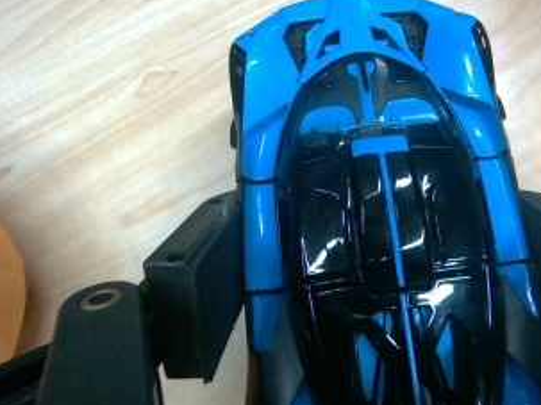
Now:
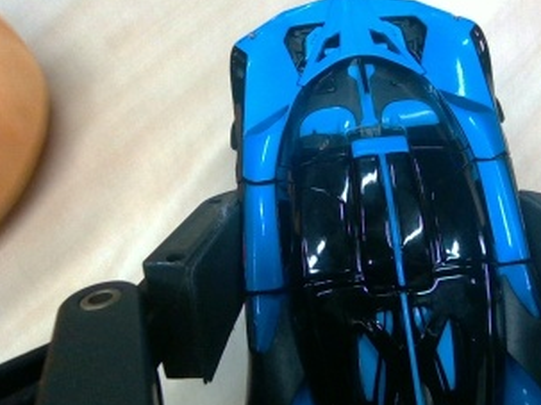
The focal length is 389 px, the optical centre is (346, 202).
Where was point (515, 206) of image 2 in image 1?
on the gripper
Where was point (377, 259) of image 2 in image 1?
moved
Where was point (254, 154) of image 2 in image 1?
moved
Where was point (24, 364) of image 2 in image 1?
on the gripper
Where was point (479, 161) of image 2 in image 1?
moved
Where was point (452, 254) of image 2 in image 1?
moved
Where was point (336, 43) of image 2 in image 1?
moved
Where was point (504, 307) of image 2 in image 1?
moved
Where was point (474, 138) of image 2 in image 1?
moved
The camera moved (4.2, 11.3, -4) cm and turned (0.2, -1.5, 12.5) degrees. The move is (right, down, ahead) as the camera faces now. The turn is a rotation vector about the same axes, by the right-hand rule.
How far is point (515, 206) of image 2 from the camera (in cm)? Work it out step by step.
Same point in image 1: it moves with the camera, so can't triangulate
Estimated depth ≈ 8.3 cm
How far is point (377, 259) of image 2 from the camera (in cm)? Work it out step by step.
Same point in image 1: it moved, so can't triangulate
Estimated depth ≈ 7.7 cm
